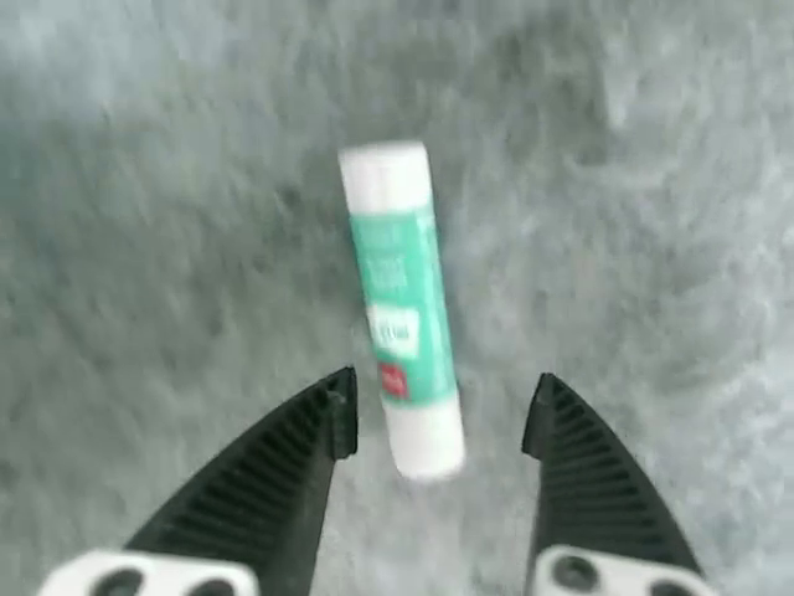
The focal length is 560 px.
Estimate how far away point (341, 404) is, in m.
0.12
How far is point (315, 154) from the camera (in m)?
0.14
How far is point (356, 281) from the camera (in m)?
0.15
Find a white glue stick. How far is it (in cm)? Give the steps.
Position in the image: (400, 304)
Edges: (367, 318), (444, 305)
Size in pixels = √((444 - 367)² + (318 - 305)²) = 78 px
Physical size ≈ 1.9 cm
Distance = focal length · physical size / size in pixels = 560 · 1.9 / 78 = 13.6 cm
